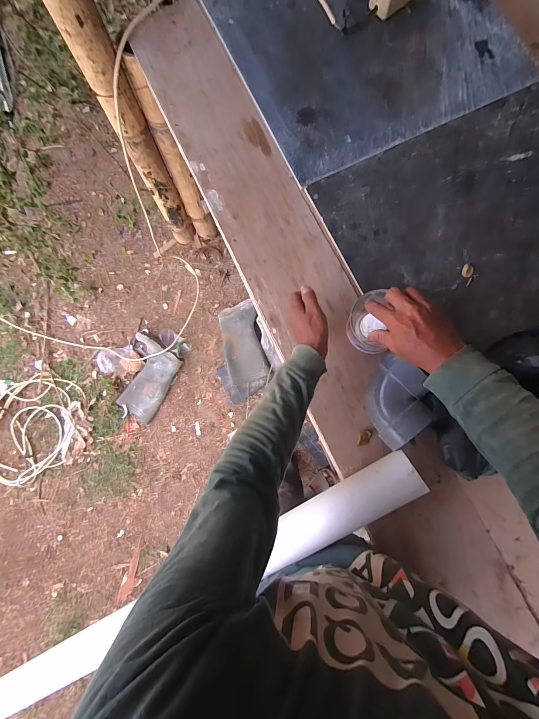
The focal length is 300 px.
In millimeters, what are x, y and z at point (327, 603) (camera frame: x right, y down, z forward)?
(54, 229, 282)

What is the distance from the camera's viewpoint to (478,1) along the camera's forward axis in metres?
0.699

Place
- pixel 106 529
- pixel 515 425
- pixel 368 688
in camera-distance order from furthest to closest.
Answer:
pixel 106 529 → pixel 515 425 → pixel 368 688

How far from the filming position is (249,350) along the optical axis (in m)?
1.421

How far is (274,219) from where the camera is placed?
0.647m

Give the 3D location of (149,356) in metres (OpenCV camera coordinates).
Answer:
(-0.587, -0.014, 1.467)

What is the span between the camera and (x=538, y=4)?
1.034m

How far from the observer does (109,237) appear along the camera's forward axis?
5.139 ft

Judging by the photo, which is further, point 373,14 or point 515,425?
point 373,14

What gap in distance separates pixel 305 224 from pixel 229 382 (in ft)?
2.997

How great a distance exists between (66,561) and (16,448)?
584 millimetres

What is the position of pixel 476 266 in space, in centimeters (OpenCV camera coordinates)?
(41.7, -18.7, 60.2)

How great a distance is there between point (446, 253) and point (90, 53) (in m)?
0.911

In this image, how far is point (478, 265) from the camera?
1.974 ft

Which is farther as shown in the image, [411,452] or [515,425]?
[411,452]

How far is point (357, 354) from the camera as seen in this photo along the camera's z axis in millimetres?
593

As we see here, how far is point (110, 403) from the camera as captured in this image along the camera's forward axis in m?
1.483

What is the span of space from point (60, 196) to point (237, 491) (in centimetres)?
196.5

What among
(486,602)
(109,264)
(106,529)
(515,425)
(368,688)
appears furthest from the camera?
(109,264)

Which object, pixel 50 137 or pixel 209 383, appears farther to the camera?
pixel 50 137

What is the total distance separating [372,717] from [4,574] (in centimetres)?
191.3

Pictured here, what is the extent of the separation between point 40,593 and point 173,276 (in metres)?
1.589

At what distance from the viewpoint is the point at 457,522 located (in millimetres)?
542
